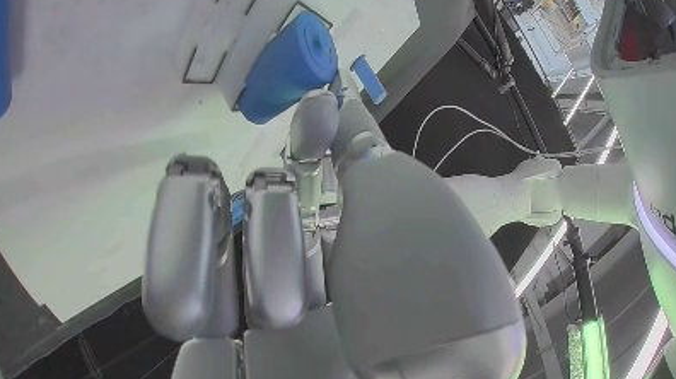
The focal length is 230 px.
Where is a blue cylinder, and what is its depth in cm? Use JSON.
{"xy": [301, 58], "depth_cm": 10.3}
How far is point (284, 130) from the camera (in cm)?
23.9
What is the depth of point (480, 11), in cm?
59.4
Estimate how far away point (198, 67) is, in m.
0.091
